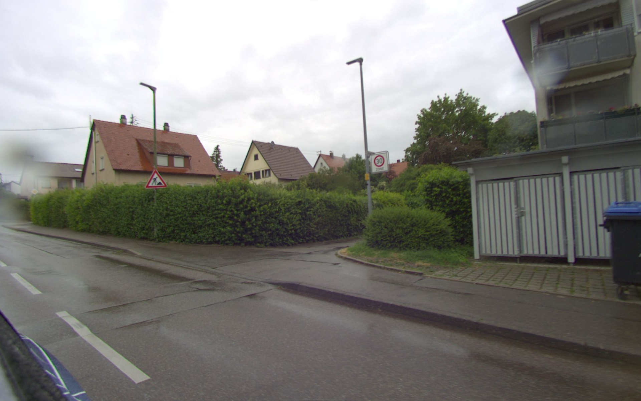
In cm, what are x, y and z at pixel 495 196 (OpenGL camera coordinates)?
(402, 5, -743)

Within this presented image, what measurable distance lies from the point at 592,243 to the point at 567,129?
6.96 meters

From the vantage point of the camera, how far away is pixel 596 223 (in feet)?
20.7

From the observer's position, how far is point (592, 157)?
6.50 meters

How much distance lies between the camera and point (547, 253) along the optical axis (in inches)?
267

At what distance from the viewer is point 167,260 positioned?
42.3ft

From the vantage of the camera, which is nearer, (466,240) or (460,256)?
(460,256)

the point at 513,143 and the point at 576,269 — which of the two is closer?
the point at 576,269

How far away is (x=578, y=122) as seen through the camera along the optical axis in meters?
11.4

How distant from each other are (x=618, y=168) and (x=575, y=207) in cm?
95

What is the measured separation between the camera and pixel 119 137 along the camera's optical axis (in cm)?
3237

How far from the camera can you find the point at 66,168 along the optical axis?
60234 millimetres

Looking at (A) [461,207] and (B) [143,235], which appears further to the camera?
(B) [143,235]

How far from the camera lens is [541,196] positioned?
6865 millimetres

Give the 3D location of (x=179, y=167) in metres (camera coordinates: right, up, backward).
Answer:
(-13.76, 3.12, -33.57)

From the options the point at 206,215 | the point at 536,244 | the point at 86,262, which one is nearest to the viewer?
the point at 536,244

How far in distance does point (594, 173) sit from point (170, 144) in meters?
36.9

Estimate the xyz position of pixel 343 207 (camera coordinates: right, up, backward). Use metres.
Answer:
(1.45, -0.42, -17.41)

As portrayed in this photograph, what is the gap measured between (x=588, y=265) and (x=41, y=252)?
16465mm

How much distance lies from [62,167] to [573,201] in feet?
242

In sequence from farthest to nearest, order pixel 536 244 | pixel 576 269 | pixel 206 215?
1. pixel 206 215
2. pixel 536 244
3. pixel 576 269

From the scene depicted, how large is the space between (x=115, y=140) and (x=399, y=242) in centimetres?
3188

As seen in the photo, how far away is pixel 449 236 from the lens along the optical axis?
28.4 feet
